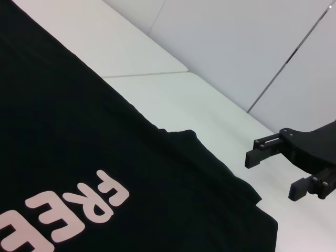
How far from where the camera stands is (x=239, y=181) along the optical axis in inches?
19.61

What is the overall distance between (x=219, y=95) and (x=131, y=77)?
309mm

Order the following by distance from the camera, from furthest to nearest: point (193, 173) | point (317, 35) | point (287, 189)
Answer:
point (317, 35), point (287, 189), point (193, 173)

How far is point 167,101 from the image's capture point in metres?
0.639

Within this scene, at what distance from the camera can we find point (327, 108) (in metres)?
0.775

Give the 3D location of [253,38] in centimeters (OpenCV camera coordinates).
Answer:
(22.4, -22.6, 81.3)

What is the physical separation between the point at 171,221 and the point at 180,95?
38.7cm

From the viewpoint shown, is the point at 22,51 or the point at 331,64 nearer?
the point at 22,51

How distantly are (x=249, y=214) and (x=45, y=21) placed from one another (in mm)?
518

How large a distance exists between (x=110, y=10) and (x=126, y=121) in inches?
22.97

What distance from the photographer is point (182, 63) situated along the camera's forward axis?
0.923m

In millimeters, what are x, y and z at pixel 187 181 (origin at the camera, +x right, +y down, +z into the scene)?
(32, 75, 443)

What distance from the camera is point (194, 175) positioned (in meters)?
0.464

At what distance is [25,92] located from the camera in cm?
41.5

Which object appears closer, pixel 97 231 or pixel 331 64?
pixel 97 231

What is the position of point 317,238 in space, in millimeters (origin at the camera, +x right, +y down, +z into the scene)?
(240, 174, 506)

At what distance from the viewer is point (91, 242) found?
0.951 ft

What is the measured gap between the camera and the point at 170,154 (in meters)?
0.475

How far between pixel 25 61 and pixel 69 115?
0.123 meters

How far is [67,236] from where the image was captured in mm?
282

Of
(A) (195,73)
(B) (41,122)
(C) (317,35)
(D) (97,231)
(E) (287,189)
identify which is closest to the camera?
(D) (97,231)

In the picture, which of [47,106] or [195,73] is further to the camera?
[195,73]

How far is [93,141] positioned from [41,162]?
85mm
